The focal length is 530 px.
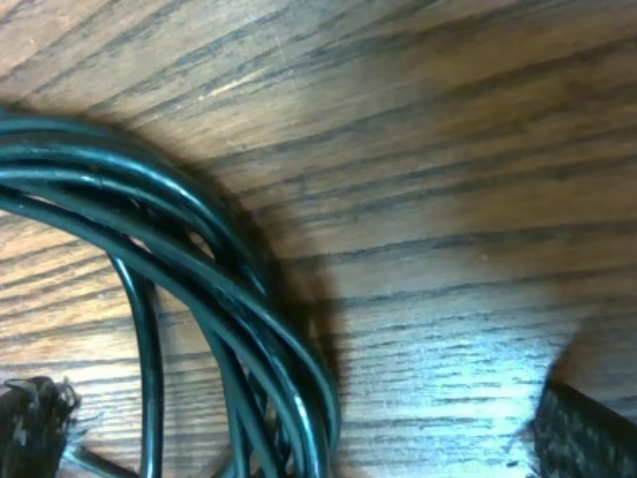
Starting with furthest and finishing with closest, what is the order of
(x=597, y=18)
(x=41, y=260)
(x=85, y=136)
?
(x=41, y=260)
(x=85, y=136)
(x=597, y=18)

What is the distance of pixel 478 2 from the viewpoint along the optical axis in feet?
0.251

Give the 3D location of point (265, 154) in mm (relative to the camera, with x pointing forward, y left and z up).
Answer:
(97, 10, 16)

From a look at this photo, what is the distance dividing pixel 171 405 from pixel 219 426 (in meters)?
0.013

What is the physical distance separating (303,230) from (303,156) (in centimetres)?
1.5

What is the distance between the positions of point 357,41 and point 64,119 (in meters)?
0.061

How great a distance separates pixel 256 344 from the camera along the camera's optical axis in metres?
0.099

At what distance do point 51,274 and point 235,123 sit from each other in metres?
0.065

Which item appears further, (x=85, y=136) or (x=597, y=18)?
(x=85, y=136)

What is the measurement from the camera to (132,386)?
0.131m

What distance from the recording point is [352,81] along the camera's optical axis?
0.087 meters

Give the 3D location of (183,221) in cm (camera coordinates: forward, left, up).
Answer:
(9.6, 2.5, 0.3)

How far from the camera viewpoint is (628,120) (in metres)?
0.077

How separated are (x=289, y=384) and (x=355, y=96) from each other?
0.053 m

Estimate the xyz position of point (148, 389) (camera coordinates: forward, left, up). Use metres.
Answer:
(0.123, 0.040, -0.035)

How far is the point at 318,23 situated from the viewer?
0.278 feet

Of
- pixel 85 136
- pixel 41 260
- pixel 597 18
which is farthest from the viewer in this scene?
pixel 41 260

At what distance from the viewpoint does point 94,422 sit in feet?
0.466

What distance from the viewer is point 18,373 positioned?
0.144 metres

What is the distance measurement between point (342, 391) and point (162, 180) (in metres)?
0.057

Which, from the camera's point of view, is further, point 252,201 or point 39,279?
point 39,279

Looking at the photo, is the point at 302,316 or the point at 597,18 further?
the point at 302,316

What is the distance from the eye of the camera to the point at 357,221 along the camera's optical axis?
96mm
